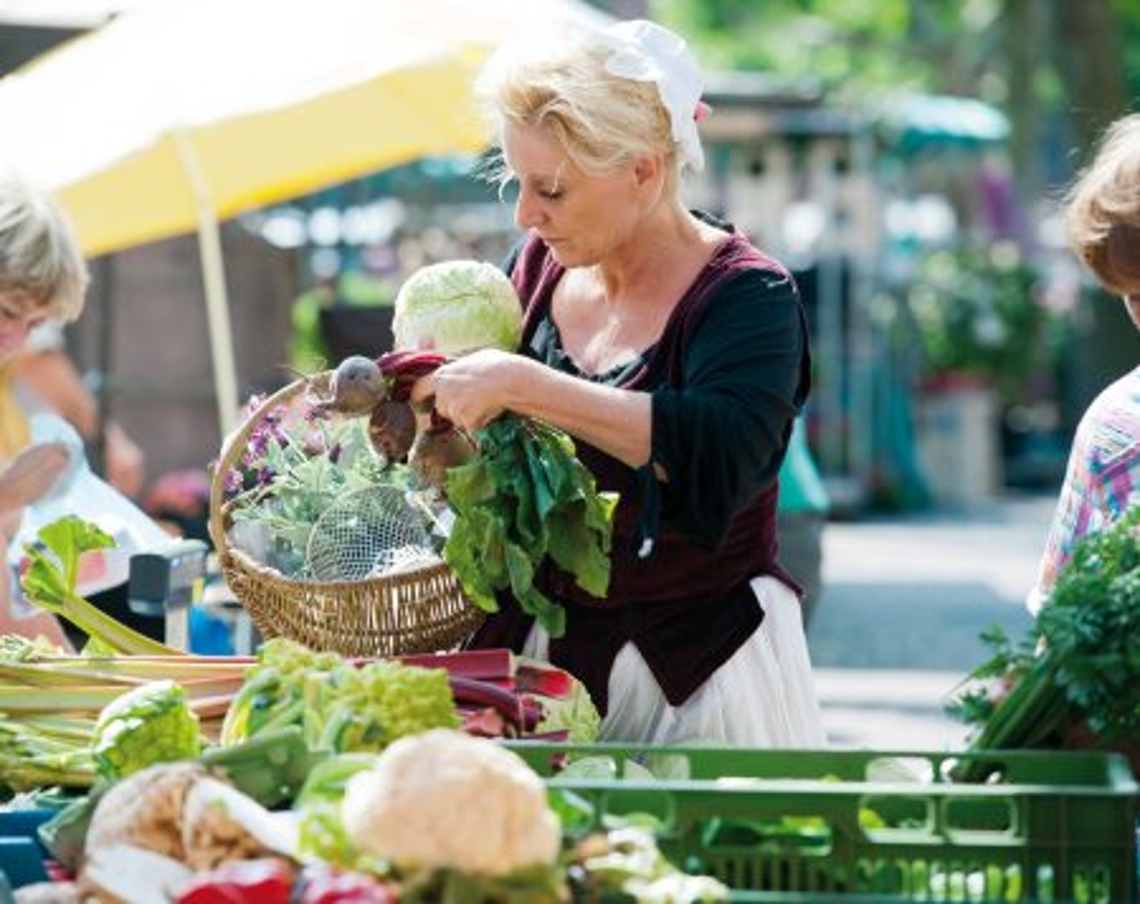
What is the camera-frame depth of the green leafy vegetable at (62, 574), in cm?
384.6
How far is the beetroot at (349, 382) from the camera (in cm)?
338.9
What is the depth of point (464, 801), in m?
2.404
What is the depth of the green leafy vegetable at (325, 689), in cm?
297.5
